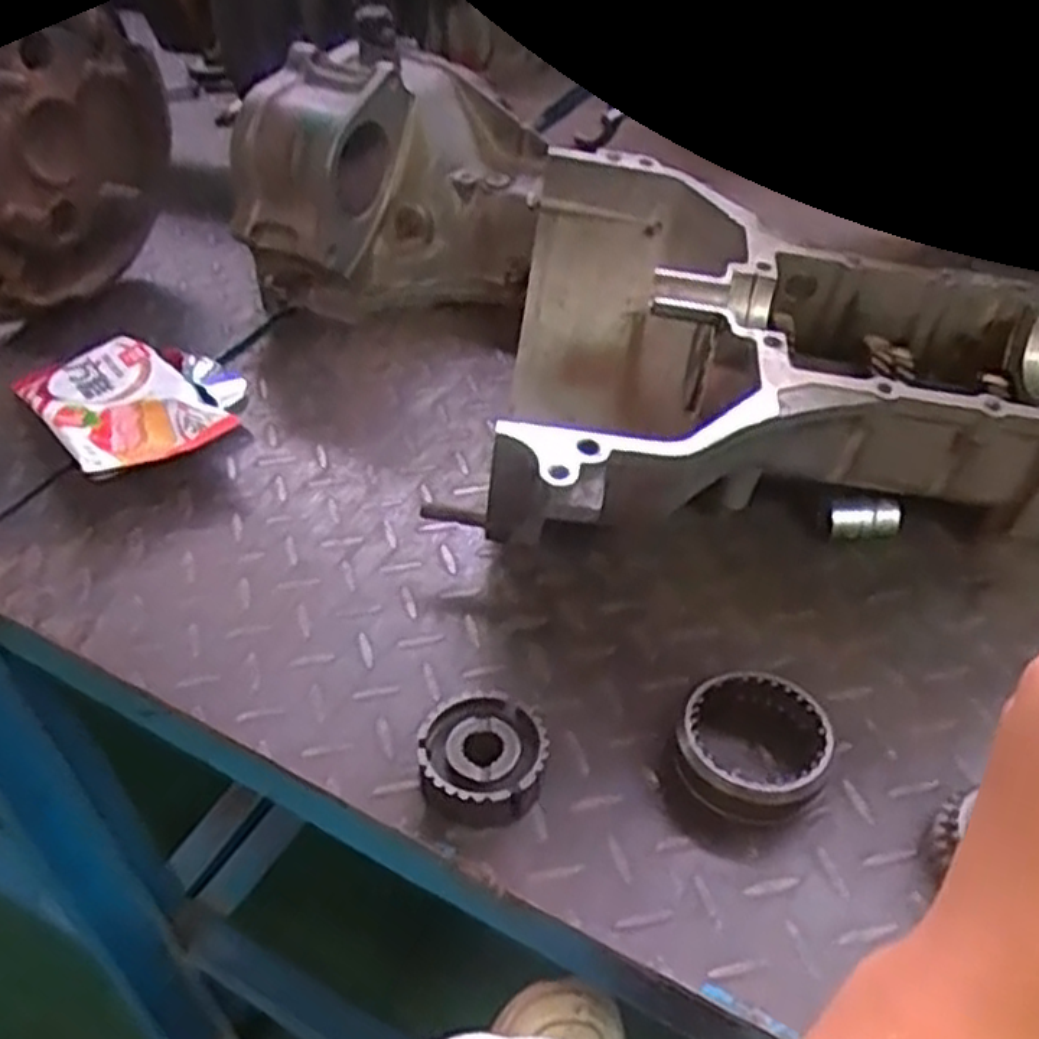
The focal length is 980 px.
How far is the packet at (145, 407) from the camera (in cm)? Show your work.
Endpoints: (66, 451), (243, 377)
Real size ≈ 12.2 cm
Size in the image = √((243 − 66)² + (451 − 377)²) = 192 px
Distance = focal length × real size ÷ size in the image = 980 × 12.2 ÷ 192 = 62.3 cm
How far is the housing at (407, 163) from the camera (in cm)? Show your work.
Endpoints: (230, 171), (544, 171)
Real size ≈ 22.8 cm
Size in the image = 544 − 230 = 314 px
Distance = focal length × real size ÷ size in the image = 980 × 22.8 ÷ 314 = 71.2 cm
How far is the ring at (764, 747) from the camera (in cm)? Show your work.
Endpoints: (674, 746), (834, 746)
Real size ≈ 7.1 cm
Size in the image = 834 − 674 = 160 px
Distance = focal length × real size ÷ size in the image = 980 × 7.1 ÷ 160 = 43.5 cm
